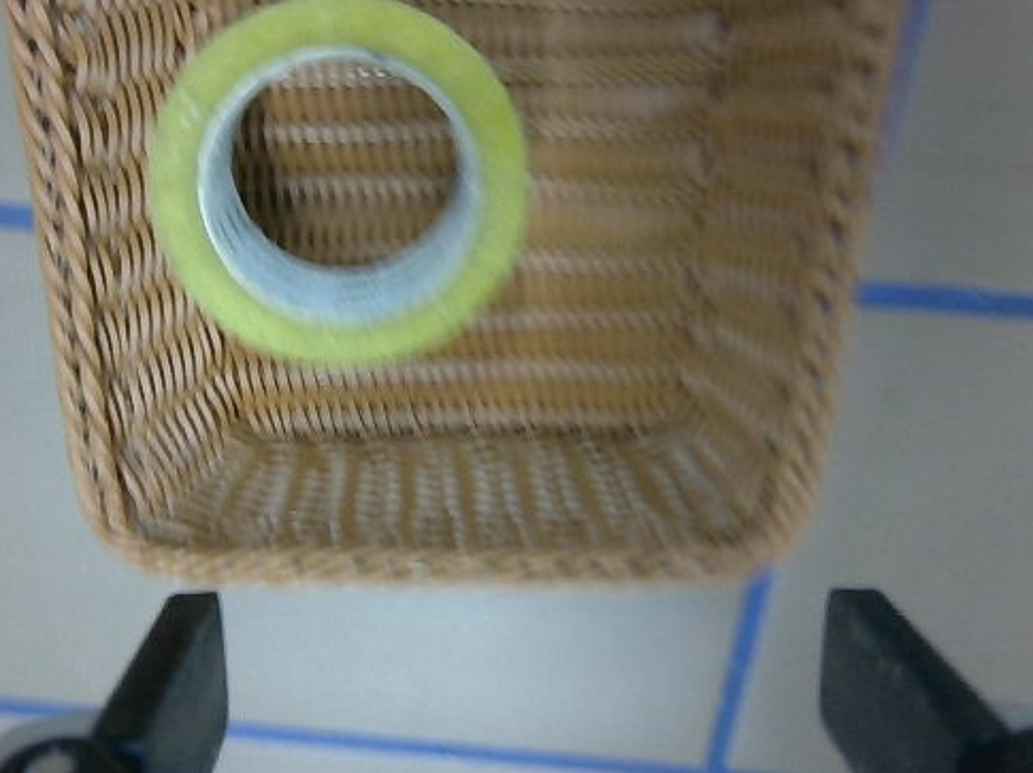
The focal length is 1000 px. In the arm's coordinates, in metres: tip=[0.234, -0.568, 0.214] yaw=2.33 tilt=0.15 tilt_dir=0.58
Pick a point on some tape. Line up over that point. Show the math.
Tape: at (386, 309)
Spot straight below the gripper: (510, 275)
Error right in the image ≈ -0.039 m
Error up in the image ≈ 0.003 m
Image right, in the arm's axes = (cos(yaw), sin(yaw)) = (cos(2.33), sin(2.33)) = (-0.688, 0.725)
Image up, in the arm's axes = (-sin(yaw), cos(yaw)) = (-0.725, -0.688)
Move = error right × image right + error up × image up = -0.039 × (-0.688, 0.725) + 0.003 × (-0.725, -0.688) = (0.025, -0.030) m
Goal = tip + move = (0.234, -0.568) + (0.025, -0.030) = (0.259, -0.598) m
Distance to move = √(0.025² + (-0.030)²) = 0.039 m
Already lined up (within 0.02 m)? 0.039 ≥ 0.02, so no
